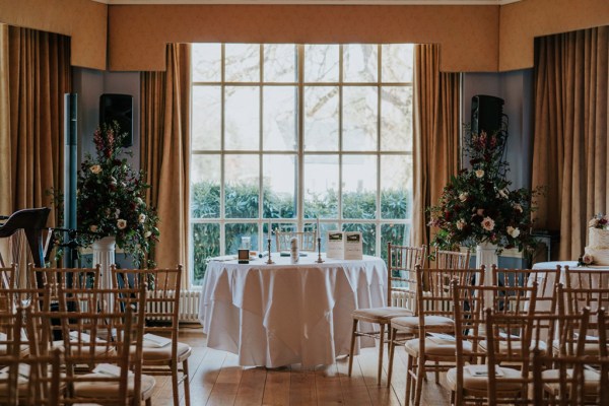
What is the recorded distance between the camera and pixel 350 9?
825 centimetres

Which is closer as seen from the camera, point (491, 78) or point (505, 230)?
point (505, 230)

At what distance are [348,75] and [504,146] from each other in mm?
2007

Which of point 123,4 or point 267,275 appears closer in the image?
point 267,275

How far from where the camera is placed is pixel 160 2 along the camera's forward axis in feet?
27.0

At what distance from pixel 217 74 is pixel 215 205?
157 centimetres

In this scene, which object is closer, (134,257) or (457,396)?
(457,396)

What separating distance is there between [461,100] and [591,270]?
350 centimetres

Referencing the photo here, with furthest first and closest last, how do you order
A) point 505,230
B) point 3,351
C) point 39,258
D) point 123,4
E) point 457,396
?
1. point 123,4
2. point 505,230
3. point 39,258
4. point 3,351
5. point 457,396

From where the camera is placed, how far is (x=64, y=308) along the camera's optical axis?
3906 mm

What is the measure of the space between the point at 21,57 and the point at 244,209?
9.76 feet

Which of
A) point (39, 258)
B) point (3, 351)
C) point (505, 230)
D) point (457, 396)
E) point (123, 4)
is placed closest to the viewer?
point (457, 396)

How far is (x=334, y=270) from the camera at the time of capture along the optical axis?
20.6 feet

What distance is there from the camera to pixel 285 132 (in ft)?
28.6

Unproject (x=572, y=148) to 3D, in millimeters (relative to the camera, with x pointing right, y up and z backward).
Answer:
(2858, 578, -7719)

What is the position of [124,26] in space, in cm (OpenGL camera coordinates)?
(-205, 200, -825)

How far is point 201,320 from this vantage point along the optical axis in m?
6.72

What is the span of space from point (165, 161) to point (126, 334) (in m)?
5.63

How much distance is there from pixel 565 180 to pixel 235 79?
393cm

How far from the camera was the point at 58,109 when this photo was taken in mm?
7938

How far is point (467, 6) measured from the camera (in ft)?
26.9

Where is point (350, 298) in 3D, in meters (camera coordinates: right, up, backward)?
(0.40, -0.84, -6.34)

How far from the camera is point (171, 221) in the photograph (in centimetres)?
839
